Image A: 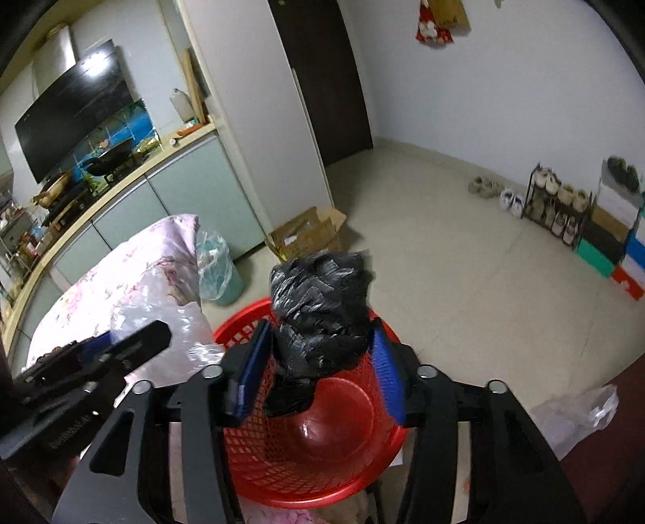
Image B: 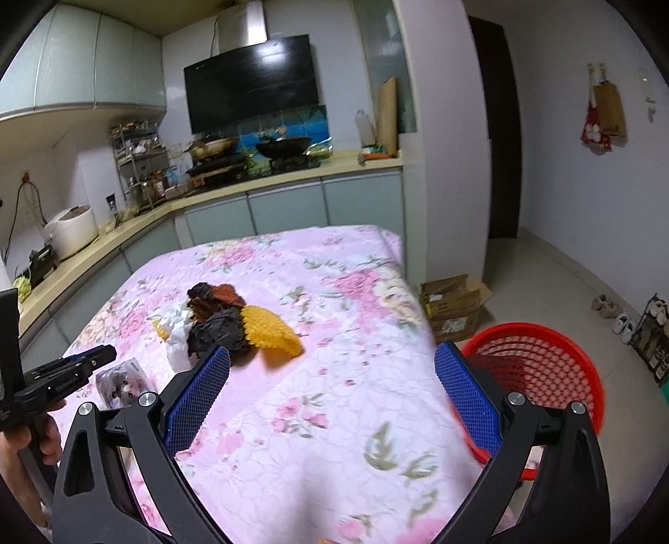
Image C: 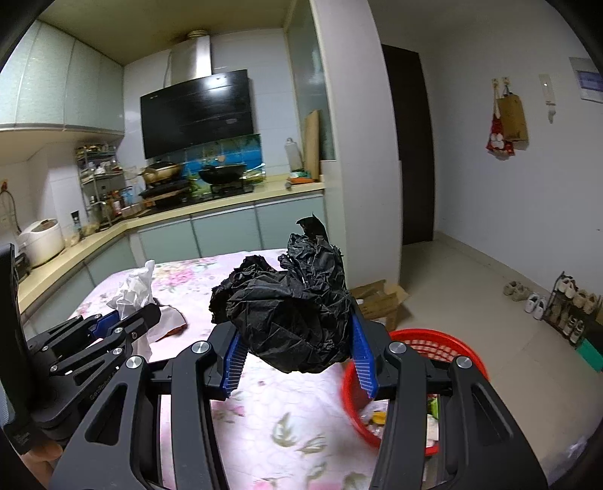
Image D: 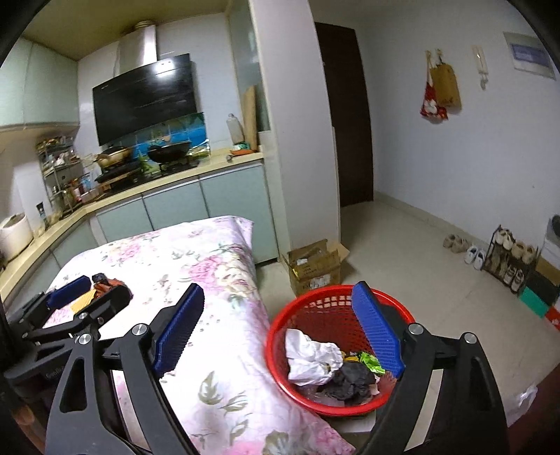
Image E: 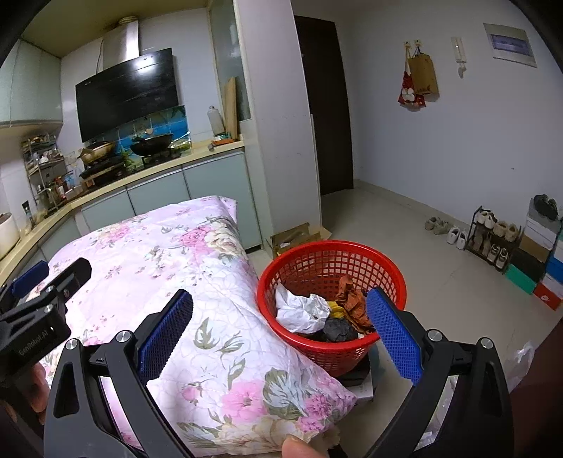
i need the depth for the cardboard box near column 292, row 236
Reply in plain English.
The cardboard box near column 292, row 236 sits 1248 millimetres from the camera.

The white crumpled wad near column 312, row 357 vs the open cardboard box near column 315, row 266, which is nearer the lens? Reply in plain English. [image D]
Of the white crumpled wad near column 312, row 357 and the open cardboard box near column 315, row 266, the lower depth value goes to the white crumpled wad.

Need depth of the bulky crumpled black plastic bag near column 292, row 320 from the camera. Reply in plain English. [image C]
The camera's distance to the bulky crumpled black plastic bag near column 292, row 320 comes out to 85 millimetres.

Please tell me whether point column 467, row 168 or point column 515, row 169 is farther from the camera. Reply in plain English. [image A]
Of point column 467, row 168 and point column 515, row 169, the one sitting further away is point column 467, row 168.

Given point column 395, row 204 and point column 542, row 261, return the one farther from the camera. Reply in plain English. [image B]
Comparing point column 395, row 204 with point column 542, row 261, the object at greater depth is point column 542, row 261.

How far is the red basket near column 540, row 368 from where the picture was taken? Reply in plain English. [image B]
In camera coordinates, the red basket near column 540, row 368 has a depth of 251 millimetres.

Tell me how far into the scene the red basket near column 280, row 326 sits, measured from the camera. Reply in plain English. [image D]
Relative to the camera, the red basket near column 280, row 326 sits at a depth of 280 millimetres.

